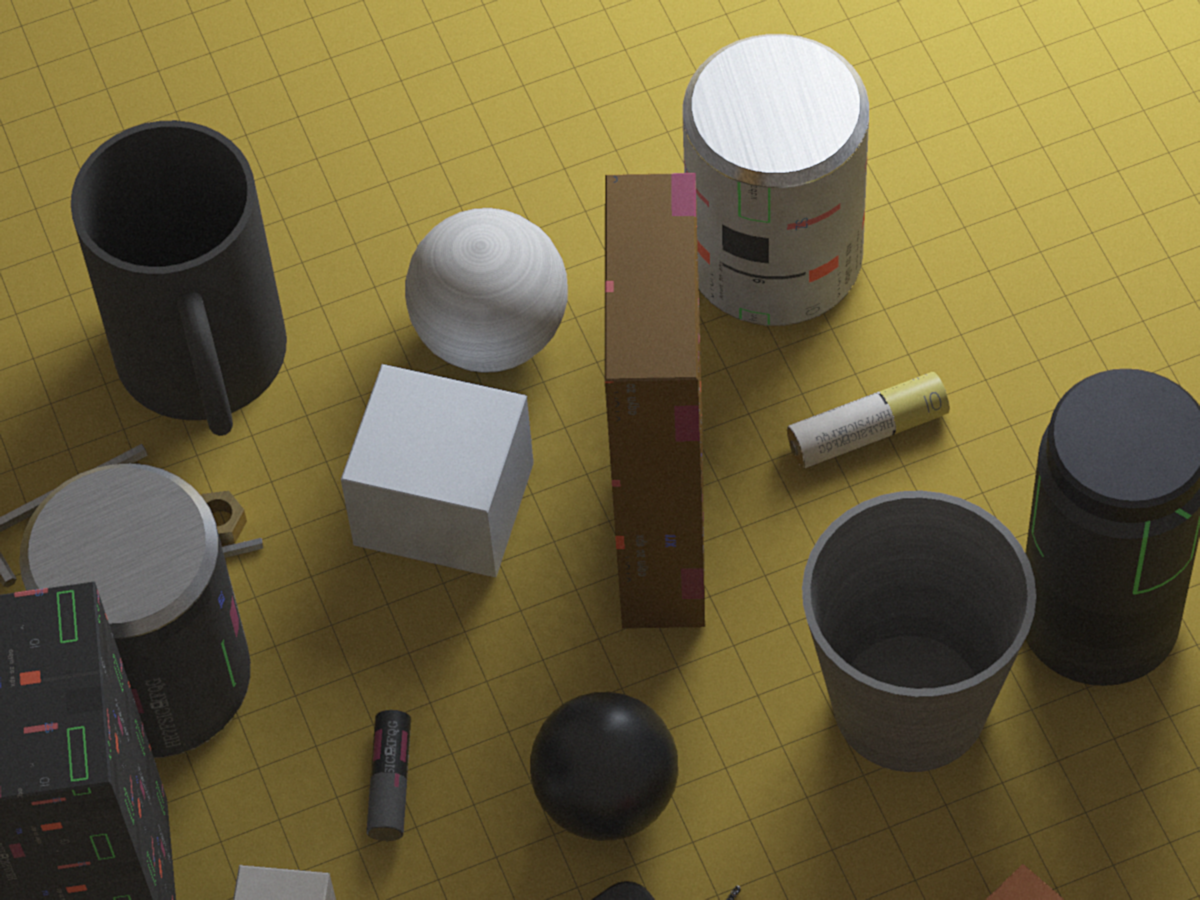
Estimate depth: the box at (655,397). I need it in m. 1.30 metres
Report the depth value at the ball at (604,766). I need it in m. 1.36 metres
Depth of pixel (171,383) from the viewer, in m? 1.49 metres
